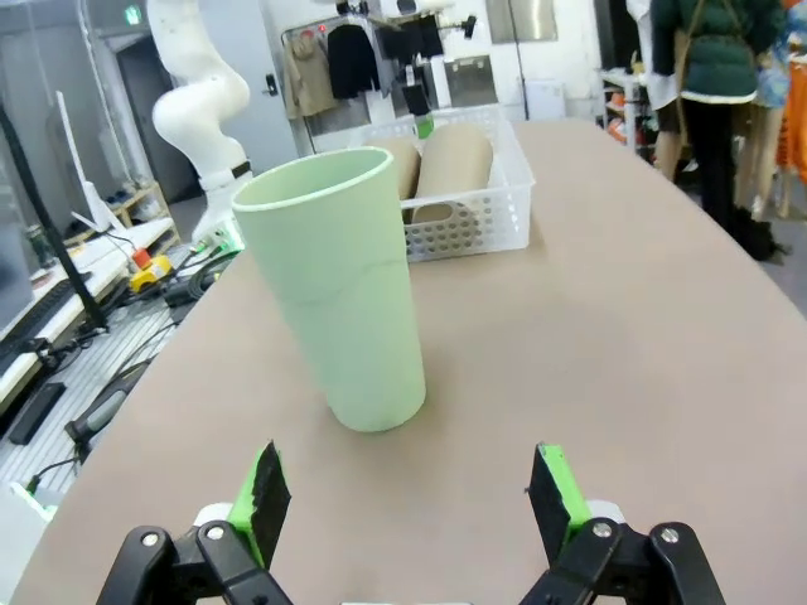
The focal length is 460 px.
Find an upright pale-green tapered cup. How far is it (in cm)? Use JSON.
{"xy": [342, 290], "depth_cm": 21.8}
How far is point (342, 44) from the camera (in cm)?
321.1
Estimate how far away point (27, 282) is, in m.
0.93
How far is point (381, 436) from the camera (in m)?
0.28
